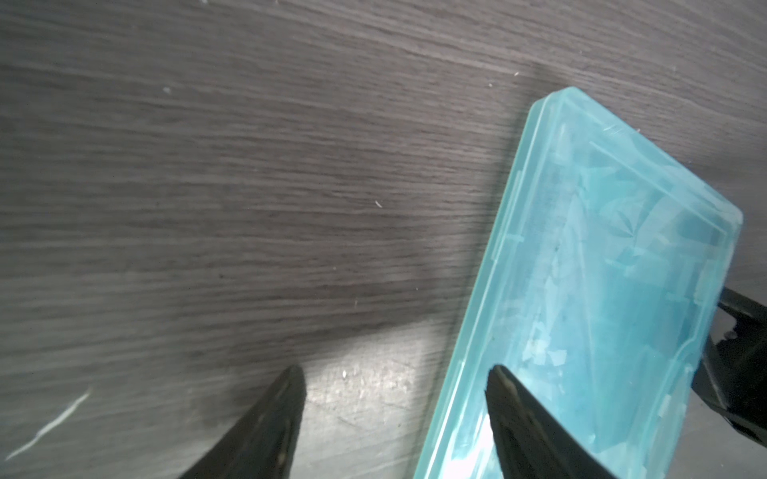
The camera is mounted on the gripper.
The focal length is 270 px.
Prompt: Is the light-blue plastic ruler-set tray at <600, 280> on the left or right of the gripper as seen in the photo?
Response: right

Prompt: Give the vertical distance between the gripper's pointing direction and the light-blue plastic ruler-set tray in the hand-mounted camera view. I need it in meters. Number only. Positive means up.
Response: +0.007

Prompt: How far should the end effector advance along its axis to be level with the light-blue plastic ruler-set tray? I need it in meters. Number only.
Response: 0.048

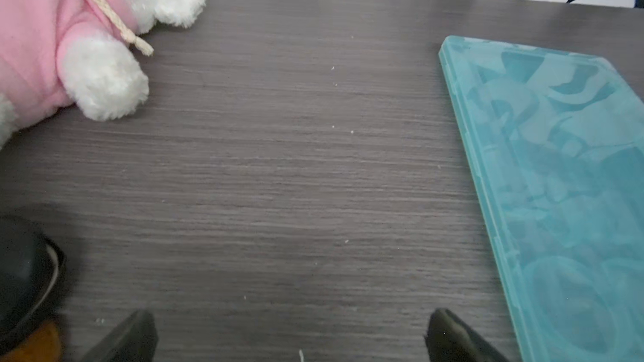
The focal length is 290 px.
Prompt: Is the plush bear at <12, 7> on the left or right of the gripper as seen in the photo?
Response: left

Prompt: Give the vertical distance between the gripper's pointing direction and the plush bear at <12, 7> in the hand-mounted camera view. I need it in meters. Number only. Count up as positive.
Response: +0.090

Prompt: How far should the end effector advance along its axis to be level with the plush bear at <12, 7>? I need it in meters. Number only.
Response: 0.128

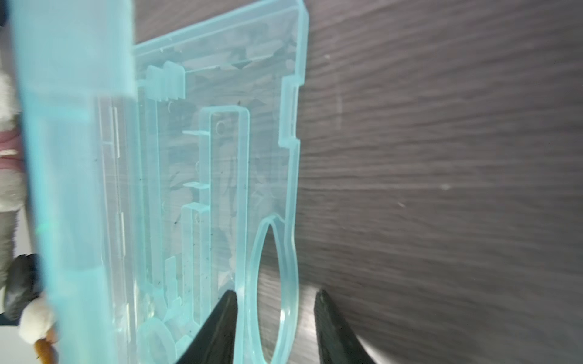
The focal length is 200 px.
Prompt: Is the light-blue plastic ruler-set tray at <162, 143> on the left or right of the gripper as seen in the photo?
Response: left

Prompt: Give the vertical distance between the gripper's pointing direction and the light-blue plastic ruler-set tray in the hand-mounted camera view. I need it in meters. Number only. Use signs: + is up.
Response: +0.050

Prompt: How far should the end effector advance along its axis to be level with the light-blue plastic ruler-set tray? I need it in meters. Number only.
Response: 0.068

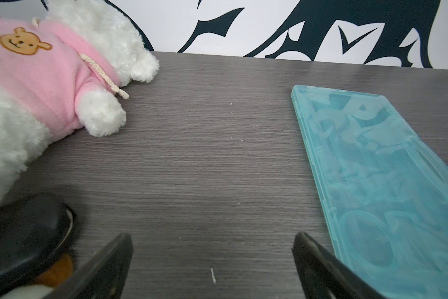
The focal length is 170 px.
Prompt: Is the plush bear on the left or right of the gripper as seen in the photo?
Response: left

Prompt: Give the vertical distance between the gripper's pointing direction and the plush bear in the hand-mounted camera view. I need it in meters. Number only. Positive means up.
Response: +0.074

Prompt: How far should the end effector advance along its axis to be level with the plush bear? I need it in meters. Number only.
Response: 0.129

